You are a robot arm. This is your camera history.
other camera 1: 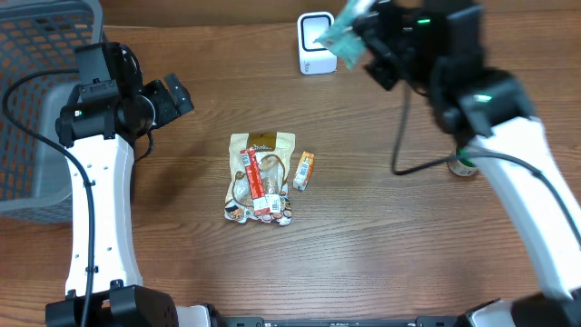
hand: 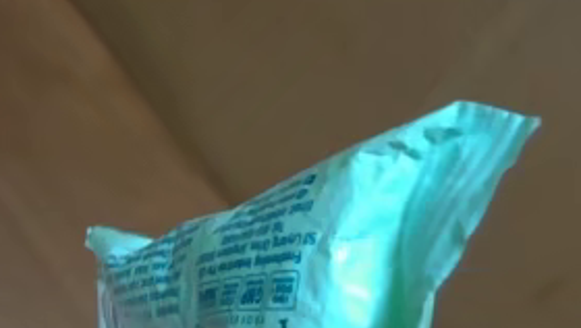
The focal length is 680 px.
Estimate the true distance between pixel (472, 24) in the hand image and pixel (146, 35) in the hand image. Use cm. About 32.5 cm.
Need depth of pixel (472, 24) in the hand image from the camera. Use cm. About 40.6 cm.
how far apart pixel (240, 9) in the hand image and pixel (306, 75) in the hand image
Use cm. About 7.9 cm.
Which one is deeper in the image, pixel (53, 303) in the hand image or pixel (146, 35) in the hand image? Pixel (146, 35) in the hand image.
